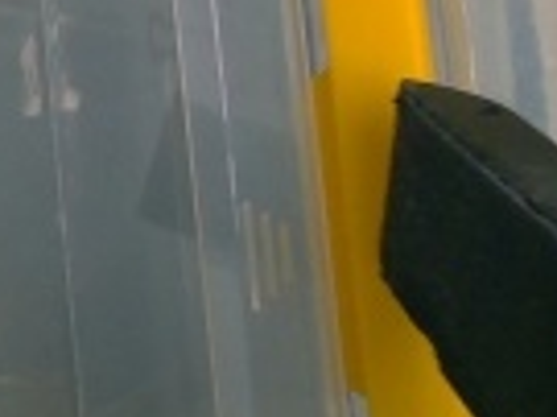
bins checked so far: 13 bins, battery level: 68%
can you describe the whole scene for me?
it's a blurry close-up of a clear, greyish plastic surface on the left with thin lines running down it. a bright yellow strip runs beside it, and a dark, angular gripper finger comes in from the right.
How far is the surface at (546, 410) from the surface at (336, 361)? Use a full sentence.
Between the surface at (546, 410) and the surface at (336, 361), the distance is 44 mm.
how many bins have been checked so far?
13 bins
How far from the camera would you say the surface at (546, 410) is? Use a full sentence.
From where the picture was taken, the surface at (546, 410) is about 79 mm away.
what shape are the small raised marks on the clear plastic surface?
short, thin parallel bars
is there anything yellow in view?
yes, there is
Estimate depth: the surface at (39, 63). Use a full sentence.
The distance from the camera to the surface at (39, 63) is 134 mm.
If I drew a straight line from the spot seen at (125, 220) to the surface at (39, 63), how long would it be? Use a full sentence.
distance from the spot seen at (125, 220) to the surface at (39, 63) is roughly 28 mm
